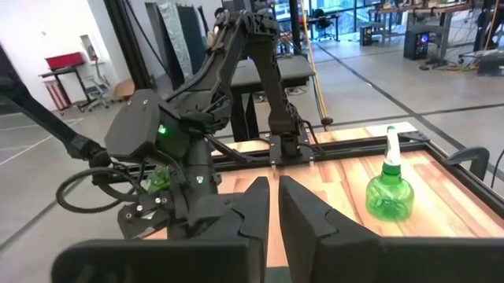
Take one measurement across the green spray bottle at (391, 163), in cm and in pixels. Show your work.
Physical span ≈ 18.2 cm
Endpoints: (388, 220), (394, 128)
Span in pixels = √((394 − 388)² + (220 − 128)²) = 92 px
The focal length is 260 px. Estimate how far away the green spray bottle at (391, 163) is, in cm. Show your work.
Depth = focal length × physical span ÷ span in pixels = 260 × 18.2 ÷ 92 = 51.4 cm
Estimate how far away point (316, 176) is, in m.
0.669
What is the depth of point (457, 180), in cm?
56.6
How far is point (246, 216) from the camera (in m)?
0.069
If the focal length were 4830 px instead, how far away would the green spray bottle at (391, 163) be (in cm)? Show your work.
Depth = focal length × physical span ÷ span in pixels = 4830 × 18.2 ÷ 92 = 955.5 cm
